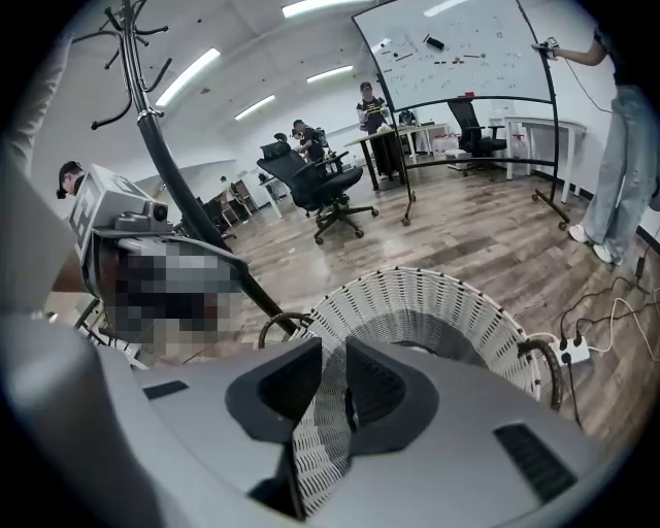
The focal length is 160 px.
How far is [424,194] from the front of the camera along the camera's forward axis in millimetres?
1501

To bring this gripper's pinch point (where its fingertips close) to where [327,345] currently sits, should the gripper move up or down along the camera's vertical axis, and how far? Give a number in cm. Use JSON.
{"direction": "down", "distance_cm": 13.3}

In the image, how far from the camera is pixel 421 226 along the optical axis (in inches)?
42.01

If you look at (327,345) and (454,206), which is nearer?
(327,345)

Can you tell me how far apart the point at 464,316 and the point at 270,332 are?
0.89m

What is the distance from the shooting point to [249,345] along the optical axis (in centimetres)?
78.1

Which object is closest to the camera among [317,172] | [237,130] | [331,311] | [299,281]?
[331,311]

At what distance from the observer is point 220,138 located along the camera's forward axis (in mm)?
3613

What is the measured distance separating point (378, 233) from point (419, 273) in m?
0.96

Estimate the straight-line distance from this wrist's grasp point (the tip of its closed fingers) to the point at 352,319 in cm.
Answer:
26.7

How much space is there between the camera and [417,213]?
4.032 ft

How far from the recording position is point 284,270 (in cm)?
130.8

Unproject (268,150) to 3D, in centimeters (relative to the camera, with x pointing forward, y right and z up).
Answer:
(128.6, -66.1, 112.3)

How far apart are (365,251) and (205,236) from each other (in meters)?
0.93

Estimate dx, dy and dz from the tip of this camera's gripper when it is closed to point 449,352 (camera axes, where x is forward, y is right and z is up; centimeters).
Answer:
(20.6, 29.4, -17.2)

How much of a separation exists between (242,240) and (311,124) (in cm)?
442.7

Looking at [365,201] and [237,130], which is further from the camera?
[237,130]

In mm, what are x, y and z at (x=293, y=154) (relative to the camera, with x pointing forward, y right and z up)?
(1472, -455, 1186)

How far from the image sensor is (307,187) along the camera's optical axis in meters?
1.14

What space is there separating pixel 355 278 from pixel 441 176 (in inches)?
81.86

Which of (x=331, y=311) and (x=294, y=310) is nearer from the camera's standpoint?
(x=331, y=311)

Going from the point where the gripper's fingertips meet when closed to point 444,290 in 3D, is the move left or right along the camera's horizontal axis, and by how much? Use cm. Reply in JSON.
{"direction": "right", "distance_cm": 21.3}

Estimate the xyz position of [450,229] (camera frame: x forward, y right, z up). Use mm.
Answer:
(919, 783, 231)

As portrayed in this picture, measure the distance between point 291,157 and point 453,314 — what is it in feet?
6.02

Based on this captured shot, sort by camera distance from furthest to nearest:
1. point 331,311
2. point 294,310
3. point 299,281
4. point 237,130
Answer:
1. point 237,130
2. point 299,281
3. point 294,310
4. point 331,311

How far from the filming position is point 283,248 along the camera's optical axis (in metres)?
1.70

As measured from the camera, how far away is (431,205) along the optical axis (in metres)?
1.25
